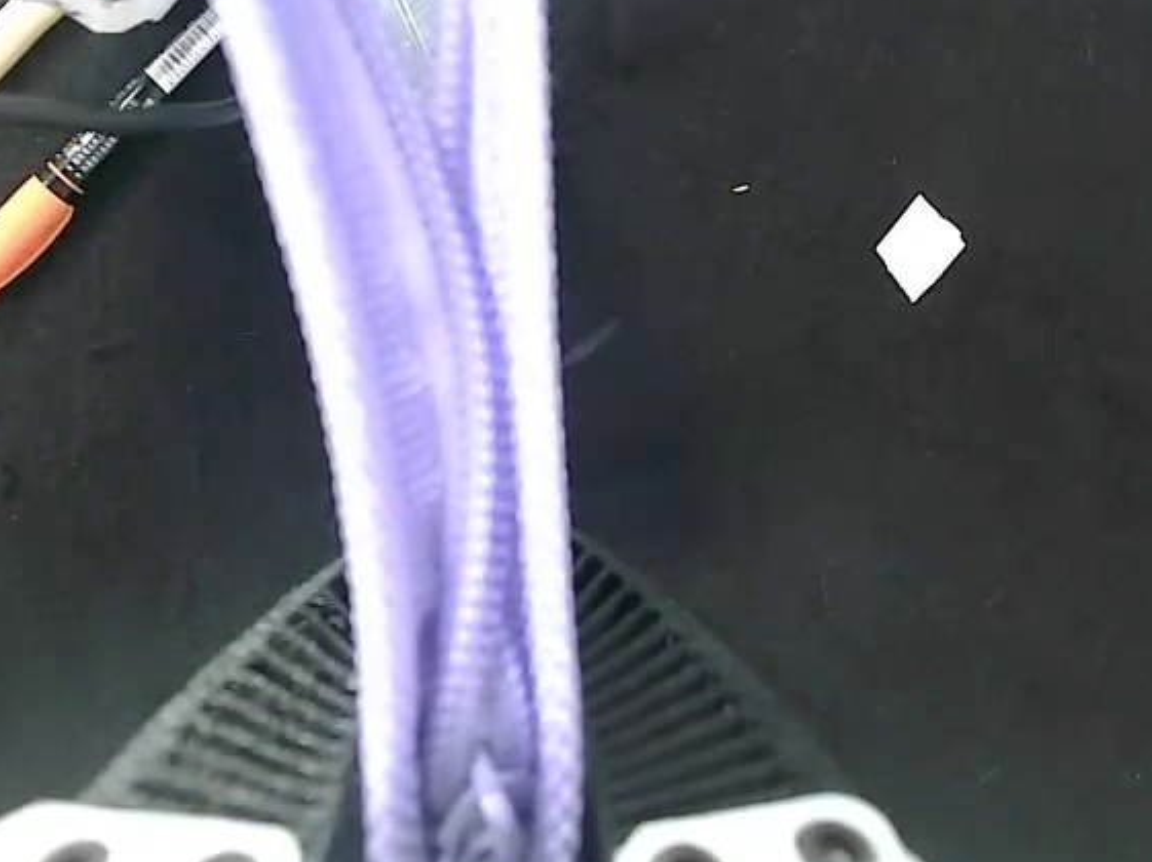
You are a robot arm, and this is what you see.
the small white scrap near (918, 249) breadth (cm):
2.3
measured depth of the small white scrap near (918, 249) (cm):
27.3
